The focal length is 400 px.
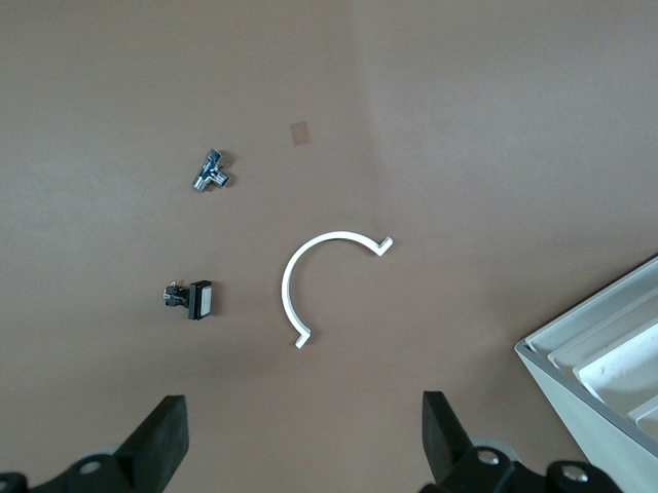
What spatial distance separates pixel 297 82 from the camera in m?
0.538

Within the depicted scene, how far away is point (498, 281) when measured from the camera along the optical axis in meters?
0.562

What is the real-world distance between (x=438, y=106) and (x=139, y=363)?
1.837ft

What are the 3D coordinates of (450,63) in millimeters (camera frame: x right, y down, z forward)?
(160, -254, 534)

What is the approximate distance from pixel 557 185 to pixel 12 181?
0.761 m

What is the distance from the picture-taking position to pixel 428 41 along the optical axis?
0.532m

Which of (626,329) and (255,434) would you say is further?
(255,434)

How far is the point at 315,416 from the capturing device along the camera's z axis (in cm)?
58.4

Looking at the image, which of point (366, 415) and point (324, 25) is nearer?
point (324, 25)

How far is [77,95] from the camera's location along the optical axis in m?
0.542

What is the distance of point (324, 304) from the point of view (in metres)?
0.567

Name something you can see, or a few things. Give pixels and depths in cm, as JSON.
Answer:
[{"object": "small metal fitting", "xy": [211, 171], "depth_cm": 53.7}, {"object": "white curved strip", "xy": [287, 282], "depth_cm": 55.4}]

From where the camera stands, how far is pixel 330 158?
21.55 inches

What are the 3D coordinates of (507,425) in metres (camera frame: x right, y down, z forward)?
(0.258, 0.258, 0.583)

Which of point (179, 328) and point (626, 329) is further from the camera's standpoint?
point (179, 328)

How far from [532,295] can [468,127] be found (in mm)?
252

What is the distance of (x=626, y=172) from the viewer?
54.5 cm
